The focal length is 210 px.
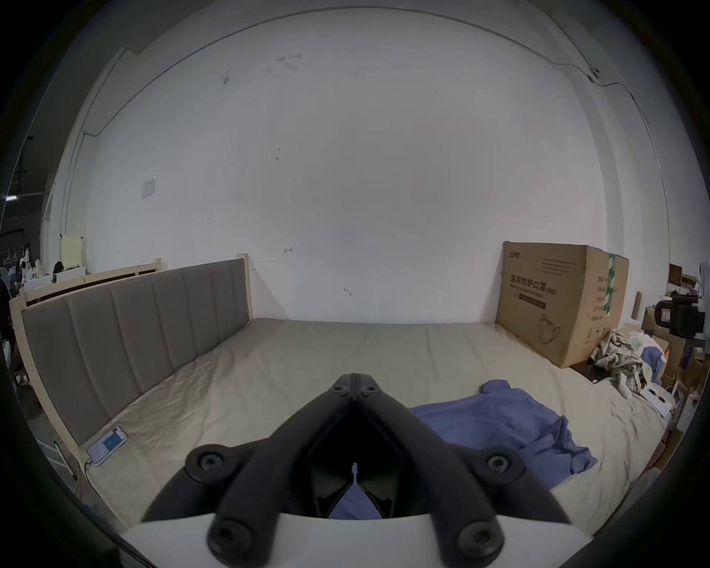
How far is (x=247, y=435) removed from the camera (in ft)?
1.19

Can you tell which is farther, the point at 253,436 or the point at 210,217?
the point at 210,217

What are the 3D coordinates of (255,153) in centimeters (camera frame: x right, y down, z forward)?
(-61.1, -80.3, 102.2)

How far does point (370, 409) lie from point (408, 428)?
19mm

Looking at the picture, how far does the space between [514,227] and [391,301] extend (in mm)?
913

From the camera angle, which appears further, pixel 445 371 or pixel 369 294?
pixel 369 294

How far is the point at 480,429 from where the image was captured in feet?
1.21

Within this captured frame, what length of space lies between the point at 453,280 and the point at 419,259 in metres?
0.24

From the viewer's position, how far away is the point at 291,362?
712 millimetres

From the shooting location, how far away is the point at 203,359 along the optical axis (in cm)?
65.2

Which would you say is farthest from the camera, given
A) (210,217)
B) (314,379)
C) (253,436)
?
(210,217)

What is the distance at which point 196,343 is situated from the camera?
2.205ft

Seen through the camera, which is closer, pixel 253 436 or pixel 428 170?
pixel 253 436

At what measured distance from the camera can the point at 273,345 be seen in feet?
2.75

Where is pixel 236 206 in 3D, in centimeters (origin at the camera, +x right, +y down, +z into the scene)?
(-72.1, -47.4, 108.8)

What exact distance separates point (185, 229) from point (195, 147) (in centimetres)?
62.1

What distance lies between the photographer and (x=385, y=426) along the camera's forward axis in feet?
0.21

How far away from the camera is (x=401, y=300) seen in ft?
3.76

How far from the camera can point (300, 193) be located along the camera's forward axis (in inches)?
41.86

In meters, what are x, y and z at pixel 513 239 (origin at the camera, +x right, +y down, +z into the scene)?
(0.970, -0.282, 1.037)

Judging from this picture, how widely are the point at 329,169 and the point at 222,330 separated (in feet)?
3.26

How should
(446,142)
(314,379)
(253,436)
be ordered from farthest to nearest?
(446,142) > (314,379) > (253,436)

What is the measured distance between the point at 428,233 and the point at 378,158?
1.610 ft
